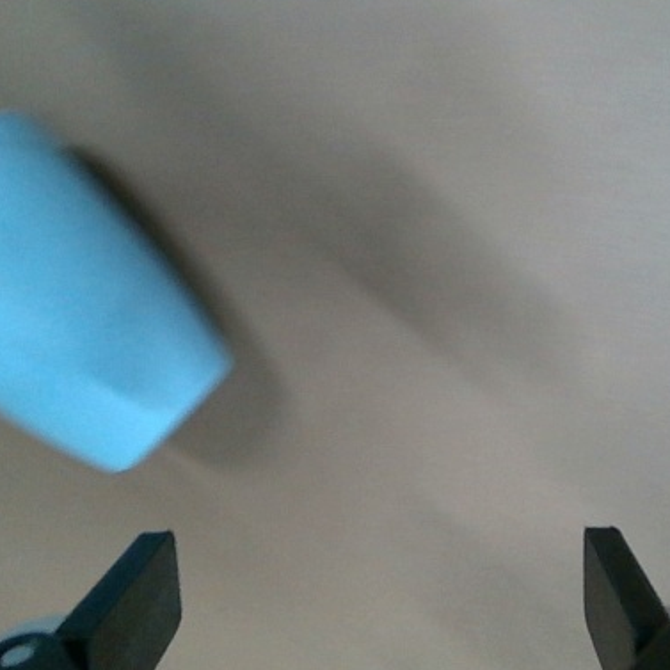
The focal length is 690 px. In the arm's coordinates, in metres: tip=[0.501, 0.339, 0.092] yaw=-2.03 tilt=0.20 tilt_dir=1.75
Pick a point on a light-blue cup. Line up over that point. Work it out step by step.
Light-blue cup: pixel (2, 267)
Where the gripper would land: (436, 393)
Error right in the picture ≈ -0.113 m
Error up in the picture ≈ 0.059 m
Picture right, in the arm's axes = (cos(yaw), sin(yaw)) = (cos(-2.03), sin(-2.03)) = (-0.443, -0.896)
Picture up, in the arm's axes = (-sin(yaw), cos(yaw)) = (0.896, -0.443)
Move = error right × picture right + error up × picture up = -0.113 × (-0.443, -0.896) + 0.059 × (0.896, -0.443) = (0.103, 0.075) m
Target = tip + move = (0.501, 0.339) + (0.103, 0.075) = (0.604, 0.414) m
Length of the move = √(0.103² + 0.075²) = 0.127 m
Already lined up (within 0.02 m)? 0.127 ≥ 0.02, so no
